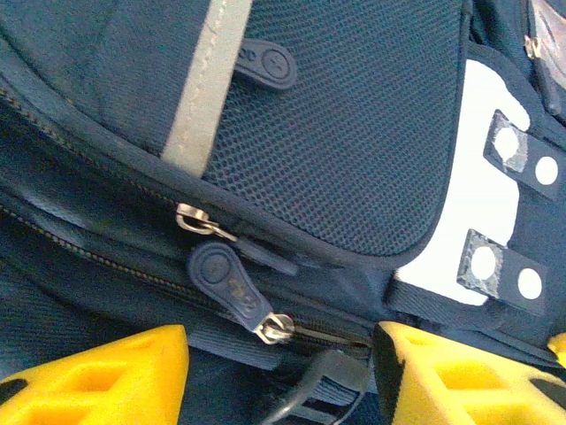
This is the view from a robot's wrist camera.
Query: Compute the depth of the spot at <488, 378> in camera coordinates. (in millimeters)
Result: 66 millimeters
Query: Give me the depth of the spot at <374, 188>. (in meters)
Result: 0.110 meters
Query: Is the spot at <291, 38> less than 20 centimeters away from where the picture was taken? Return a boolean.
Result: True
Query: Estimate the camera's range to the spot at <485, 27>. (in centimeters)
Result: 17.1 centimeters
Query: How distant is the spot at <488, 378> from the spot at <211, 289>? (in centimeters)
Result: 6.3 centimeters
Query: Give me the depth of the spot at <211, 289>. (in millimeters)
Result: 88 millimeters
